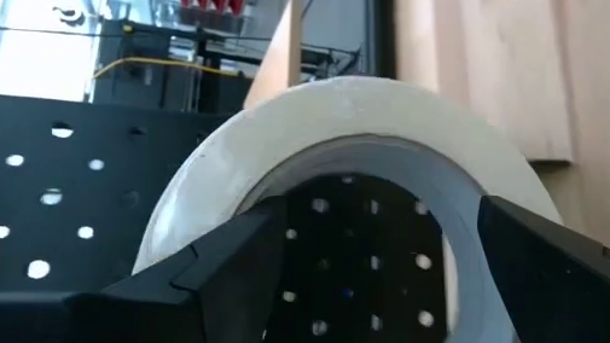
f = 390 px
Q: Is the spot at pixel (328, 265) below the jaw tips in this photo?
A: Yes.
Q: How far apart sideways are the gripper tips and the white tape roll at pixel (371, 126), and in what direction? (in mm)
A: Left: 5mm.
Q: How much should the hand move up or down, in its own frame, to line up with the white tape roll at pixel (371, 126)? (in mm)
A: Up: 24mm.
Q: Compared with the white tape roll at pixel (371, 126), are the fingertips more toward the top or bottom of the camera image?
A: Bottom.
